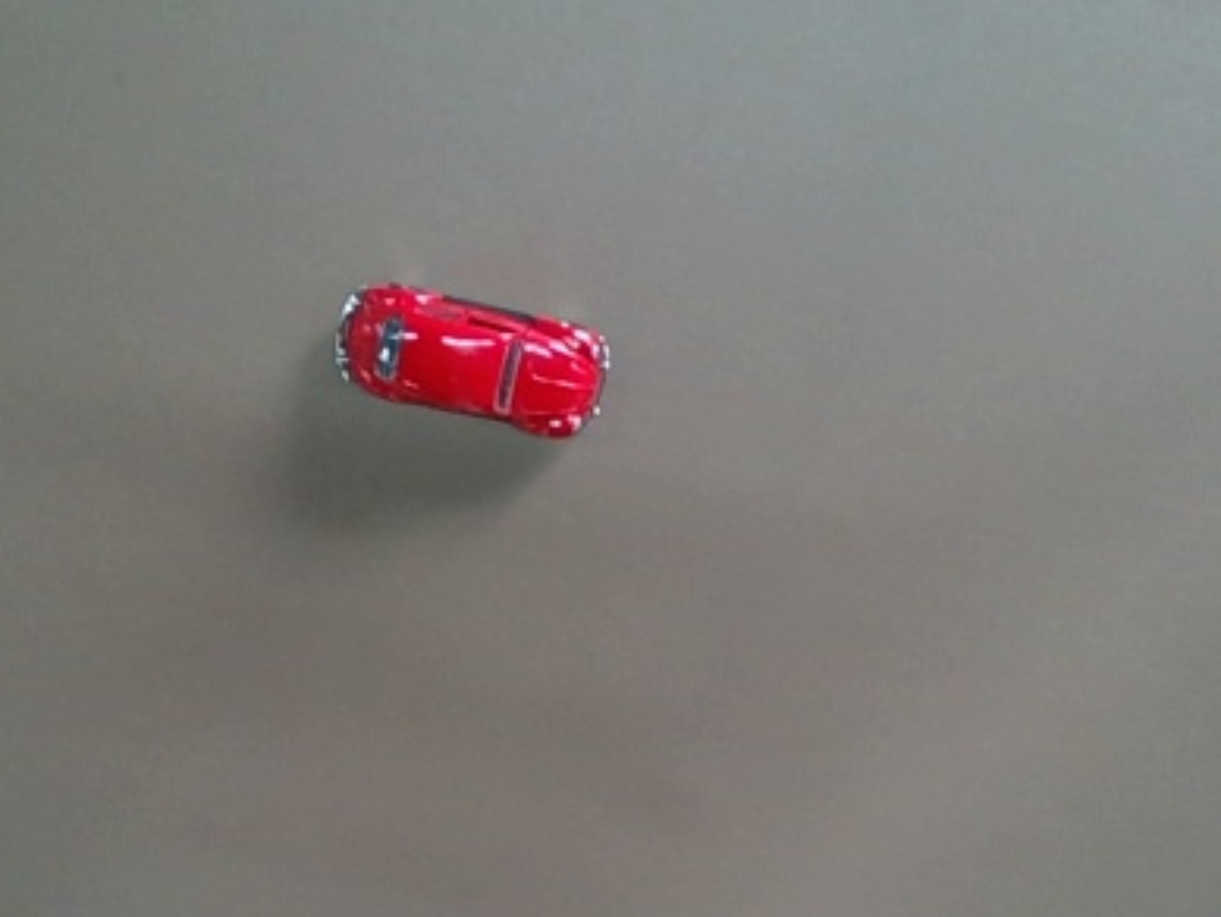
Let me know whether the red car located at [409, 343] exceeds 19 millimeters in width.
Yes
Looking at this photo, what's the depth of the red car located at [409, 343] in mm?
486
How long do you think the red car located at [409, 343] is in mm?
109
